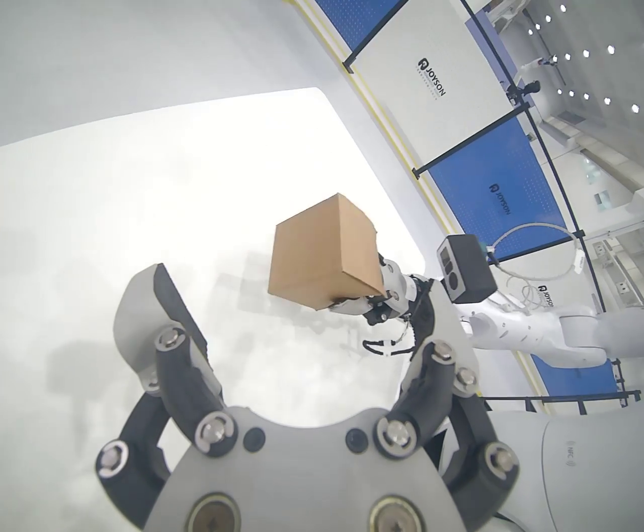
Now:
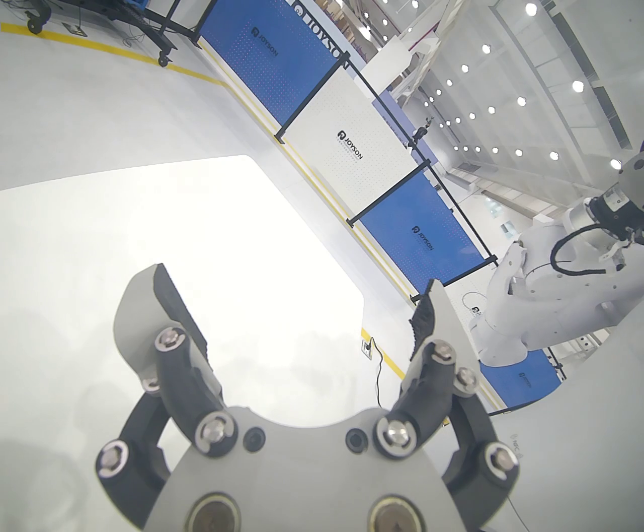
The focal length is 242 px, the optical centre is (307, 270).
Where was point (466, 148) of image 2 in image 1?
[571, 93]
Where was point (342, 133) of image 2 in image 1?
[424, 61]
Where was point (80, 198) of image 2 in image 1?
[155, 138]
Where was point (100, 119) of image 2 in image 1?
[164, 46]
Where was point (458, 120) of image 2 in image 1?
[567, 56]
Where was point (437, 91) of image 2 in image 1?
[547, 18]
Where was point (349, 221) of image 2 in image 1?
[415, 172]
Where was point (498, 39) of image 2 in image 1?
out of view
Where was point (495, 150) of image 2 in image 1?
[607, 101]
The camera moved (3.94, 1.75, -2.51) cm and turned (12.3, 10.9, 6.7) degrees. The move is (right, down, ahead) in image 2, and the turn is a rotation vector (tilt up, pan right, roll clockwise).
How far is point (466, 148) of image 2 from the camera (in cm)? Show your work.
Same point in image 1: (571, 93)
Lens distortion: too large to triangulate
Depth by eye ≈ 615.7 cm
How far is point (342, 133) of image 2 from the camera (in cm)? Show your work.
Same point in image 1: (424, 61)
Lens distortion: too large to triangulate
Depth by eye ≈ 278.9 cm
